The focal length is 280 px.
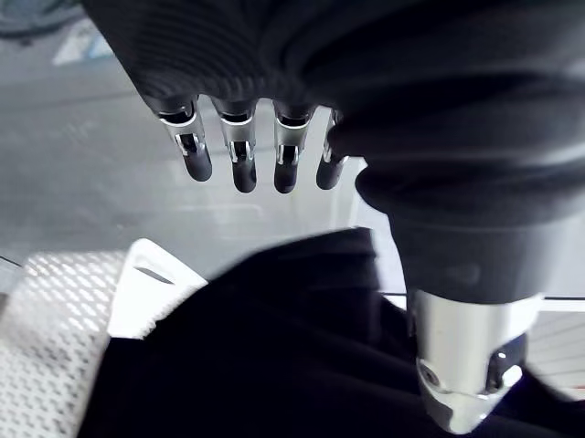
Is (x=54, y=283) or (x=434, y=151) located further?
(x=54, y=283)

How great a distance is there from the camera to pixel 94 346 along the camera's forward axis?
23.8 centimetres

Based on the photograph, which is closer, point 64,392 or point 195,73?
point 195,73

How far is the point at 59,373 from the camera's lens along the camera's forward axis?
232 mm

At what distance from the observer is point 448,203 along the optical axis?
5.5 cm

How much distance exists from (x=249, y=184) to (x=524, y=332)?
0.504ft

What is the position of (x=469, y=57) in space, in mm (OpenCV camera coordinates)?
(25, -26, 41)

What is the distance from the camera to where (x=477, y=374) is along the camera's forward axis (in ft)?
0.246

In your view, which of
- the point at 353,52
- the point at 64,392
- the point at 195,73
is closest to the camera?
the point at 353,52

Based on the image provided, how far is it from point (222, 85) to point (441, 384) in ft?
0.348

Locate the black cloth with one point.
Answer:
(275, 338)

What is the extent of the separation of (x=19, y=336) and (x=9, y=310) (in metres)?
0.033

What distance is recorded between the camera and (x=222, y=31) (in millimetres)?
54

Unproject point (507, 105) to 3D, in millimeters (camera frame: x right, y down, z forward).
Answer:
(32, -19, 43)

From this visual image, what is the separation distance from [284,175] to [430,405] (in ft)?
0.443

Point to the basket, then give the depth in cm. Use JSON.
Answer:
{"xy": [55, 311], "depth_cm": 25.9}

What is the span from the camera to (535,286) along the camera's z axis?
2.29 inches

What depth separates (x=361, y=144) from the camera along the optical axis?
5.9cm

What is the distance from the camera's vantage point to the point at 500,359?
0.070 meters
